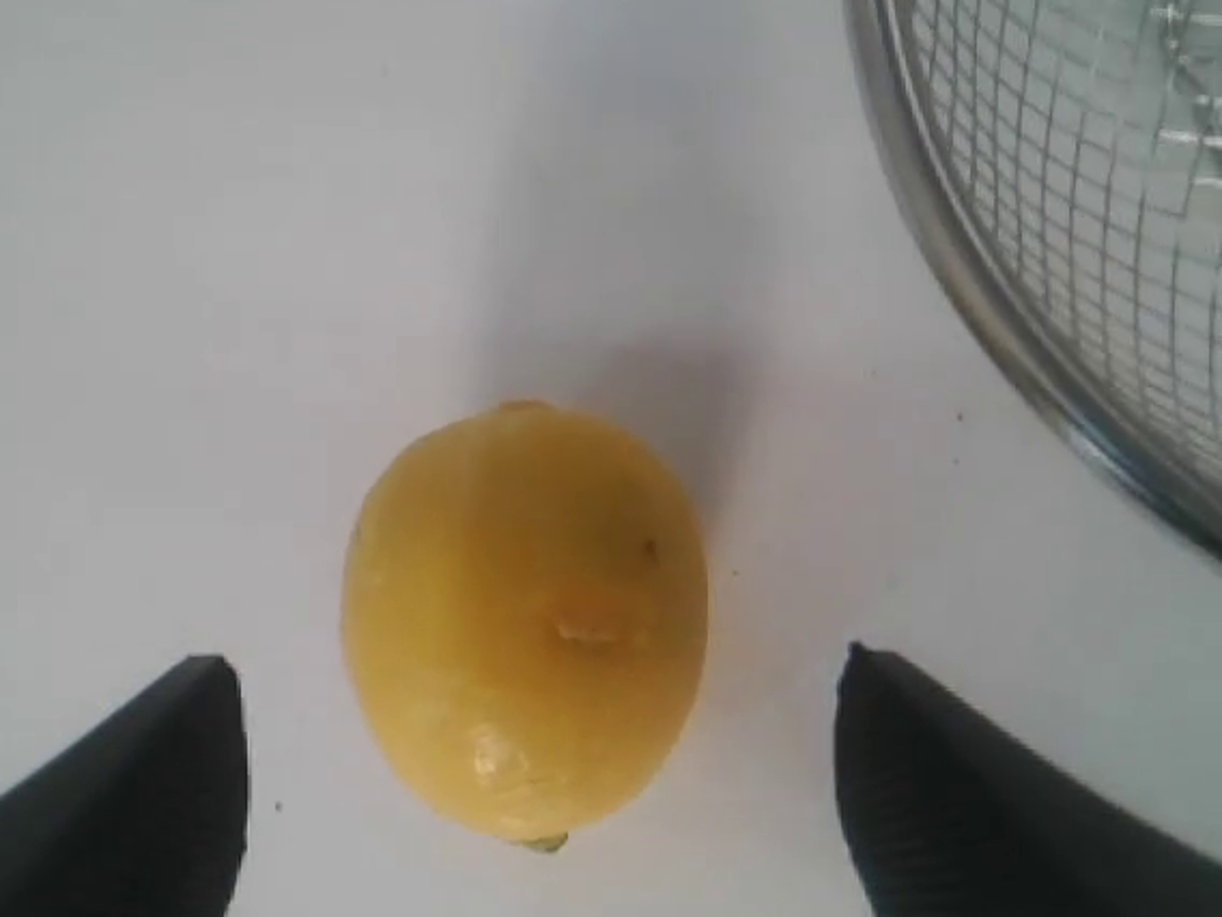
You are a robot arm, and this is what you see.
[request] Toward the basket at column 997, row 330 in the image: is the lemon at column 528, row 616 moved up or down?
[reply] up
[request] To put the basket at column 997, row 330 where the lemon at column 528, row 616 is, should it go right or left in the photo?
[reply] left
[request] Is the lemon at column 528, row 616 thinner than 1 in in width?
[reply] No
